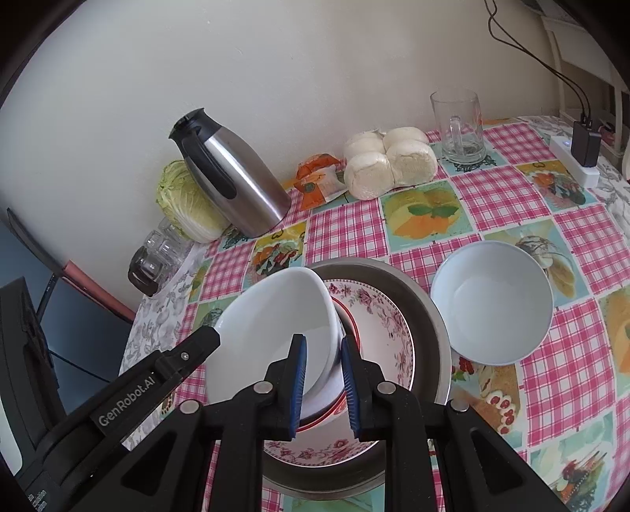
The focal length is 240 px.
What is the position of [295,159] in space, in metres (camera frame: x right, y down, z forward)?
(-0.057, -0.288, 0.538)

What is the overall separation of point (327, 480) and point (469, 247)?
23.4 cm

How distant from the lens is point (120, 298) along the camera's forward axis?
1217 millimetres

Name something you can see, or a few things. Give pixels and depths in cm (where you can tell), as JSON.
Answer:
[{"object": "steel basin", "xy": [417, 299], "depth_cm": 19.0}, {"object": "white bowl", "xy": [272, 315], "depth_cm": 19.2}, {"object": "glass mug", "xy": [461, 126]}, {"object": "red-rimmed plate", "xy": [351, 319]}]

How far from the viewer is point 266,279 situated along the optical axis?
18.8 cm

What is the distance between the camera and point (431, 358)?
0.159 m

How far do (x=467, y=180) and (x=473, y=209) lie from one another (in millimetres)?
67

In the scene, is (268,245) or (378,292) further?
(268,245)

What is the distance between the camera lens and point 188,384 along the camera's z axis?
34.5cm

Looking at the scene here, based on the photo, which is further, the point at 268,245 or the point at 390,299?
the point at 268,245

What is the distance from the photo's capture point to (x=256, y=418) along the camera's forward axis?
0.206 ft

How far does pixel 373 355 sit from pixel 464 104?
363 millimetres

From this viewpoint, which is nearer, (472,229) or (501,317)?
(501,317)

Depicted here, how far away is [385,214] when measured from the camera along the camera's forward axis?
33.8 cm

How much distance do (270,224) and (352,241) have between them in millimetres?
192

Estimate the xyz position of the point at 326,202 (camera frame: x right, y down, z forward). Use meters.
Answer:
(0.012, -0.130, 0.405)

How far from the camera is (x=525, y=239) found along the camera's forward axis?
8.43 inches

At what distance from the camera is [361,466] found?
0.136 m
